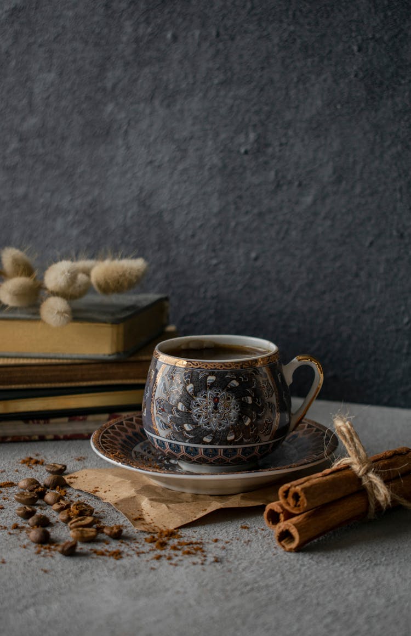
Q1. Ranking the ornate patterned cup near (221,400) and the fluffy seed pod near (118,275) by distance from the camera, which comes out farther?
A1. the fluffy seed pod

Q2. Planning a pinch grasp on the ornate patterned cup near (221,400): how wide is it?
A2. 66 mm

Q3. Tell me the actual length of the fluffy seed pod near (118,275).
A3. 34 mm

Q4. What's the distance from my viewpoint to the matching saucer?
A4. 466 mm

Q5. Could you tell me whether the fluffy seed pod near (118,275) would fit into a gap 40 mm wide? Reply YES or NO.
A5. YES

